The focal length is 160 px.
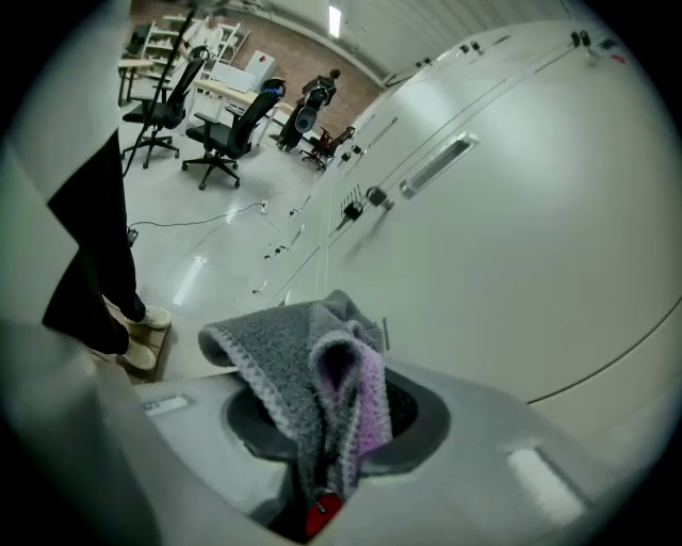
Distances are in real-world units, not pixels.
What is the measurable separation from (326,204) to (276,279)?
35.8 cm

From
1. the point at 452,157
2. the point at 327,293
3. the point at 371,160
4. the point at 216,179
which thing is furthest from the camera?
the point at 216,179

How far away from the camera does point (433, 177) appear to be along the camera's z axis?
0.154 m

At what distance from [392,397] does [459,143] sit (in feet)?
0.814

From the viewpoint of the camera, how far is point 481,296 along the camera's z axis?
3.44 inches

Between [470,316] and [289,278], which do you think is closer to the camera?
[470,316]

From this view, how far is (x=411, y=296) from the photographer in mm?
133

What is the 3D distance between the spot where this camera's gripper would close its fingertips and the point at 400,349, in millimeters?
58

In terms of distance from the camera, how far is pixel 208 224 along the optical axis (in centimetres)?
109.9

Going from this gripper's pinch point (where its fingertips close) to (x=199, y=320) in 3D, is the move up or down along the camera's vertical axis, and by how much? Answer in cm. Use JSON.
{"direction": "down", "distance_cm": 24.1}

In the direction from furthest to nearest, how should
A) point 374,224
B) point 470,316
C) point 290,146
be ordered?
point 290,146, point 374,224, point 470,316

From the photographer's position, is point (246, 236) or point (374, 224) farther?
point (246, 236)

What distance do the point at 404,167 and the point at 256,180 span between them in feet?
7.001

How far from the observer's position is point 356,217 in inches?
8.54

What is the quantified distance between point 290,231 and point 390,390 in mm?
807

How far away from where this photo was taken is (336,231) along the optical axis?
1.019ft

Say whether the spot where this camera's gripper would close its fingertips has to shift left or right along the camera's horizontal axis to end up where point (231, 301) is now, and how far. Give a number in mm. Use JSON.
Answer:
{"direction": "left", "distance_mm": 756}

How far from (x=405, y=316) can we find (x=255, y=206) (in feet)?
6.061

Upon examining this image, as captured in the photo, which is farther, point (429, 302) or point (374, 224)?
point (374, 224)

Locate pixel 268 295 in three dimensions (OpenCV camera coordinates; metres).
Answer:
(-0.317, 0.096, 0.649)

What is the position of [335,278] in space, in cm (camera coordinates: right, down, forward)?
(-1.1, 0.8, 24.8)

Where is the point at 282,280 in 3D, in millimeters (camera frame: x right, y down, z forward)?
(-196, 25, 513)

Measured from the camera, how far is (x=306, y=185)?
7.756 feet

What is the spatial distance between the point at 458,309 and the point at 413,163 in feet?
0.671

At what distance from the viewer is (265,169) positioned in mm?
1926

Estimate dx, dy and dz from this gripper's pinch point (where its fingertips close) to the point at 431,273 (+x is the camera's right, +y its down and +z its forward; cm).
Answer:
(8.1, -5.3, 1.9)

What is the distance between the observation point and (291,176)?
87.91 inches
